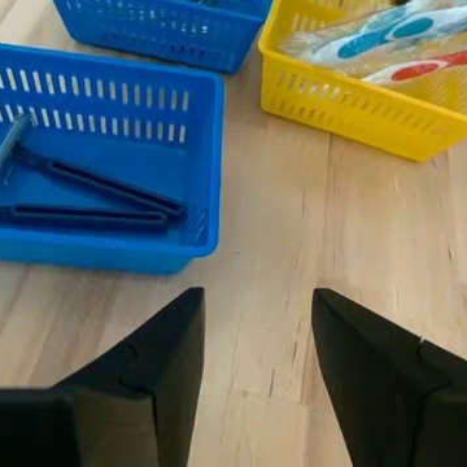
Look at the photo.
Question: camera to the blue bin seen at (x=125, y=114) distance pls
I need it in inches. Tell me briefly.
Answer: Close to 10.0 inches.

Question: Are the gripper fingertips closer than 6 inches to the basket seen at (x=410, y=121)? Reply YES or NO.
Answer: NO

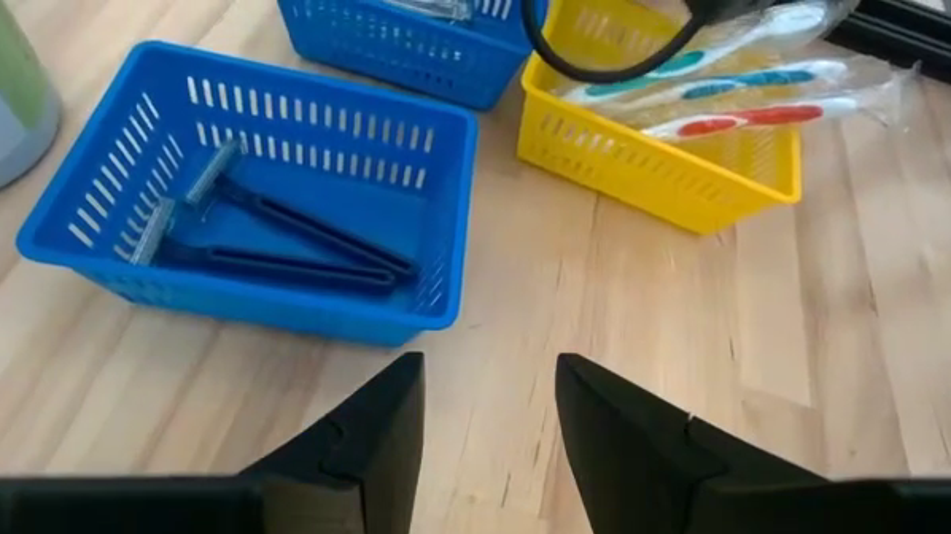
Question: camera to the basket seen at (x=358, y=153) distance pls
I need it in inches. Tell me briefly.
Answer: Close to 10.2 inches.

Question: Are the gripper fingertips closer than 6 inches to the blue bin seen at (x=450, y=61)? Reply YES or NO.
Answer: NO

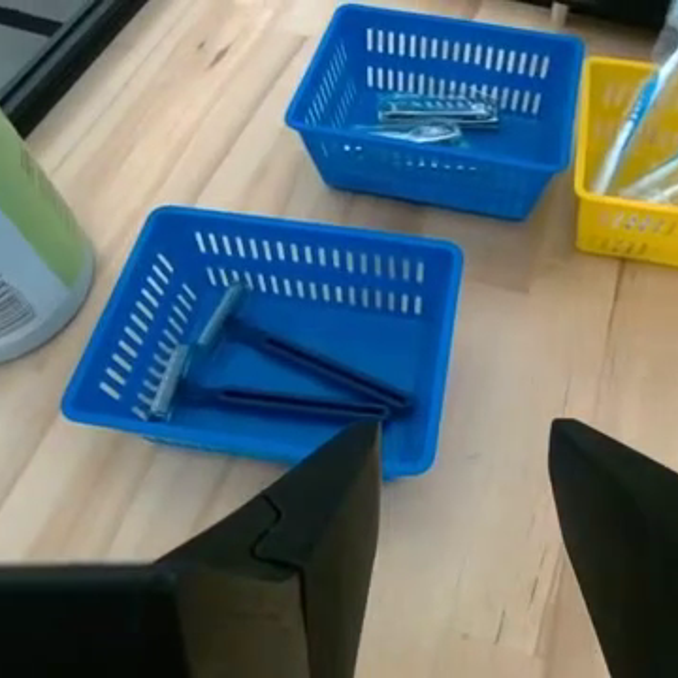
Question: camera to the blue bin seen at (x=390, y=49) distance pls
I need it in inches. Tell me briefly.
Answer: Close to 15.2 inches.

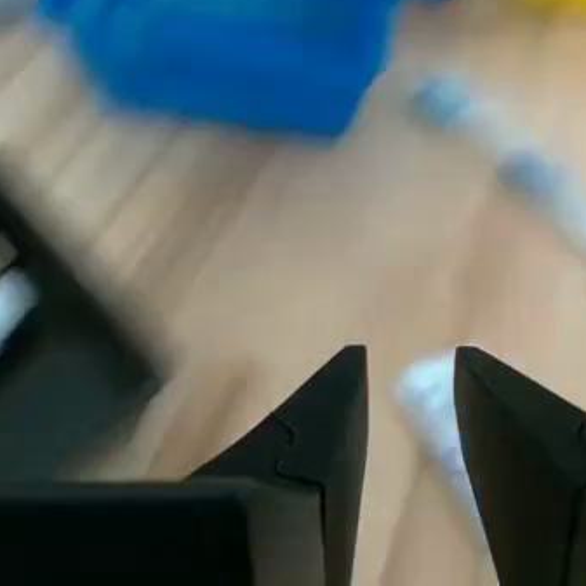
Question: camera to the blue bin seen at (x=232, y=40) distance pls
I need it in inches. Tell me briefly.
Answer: Close to 9.6 inches.

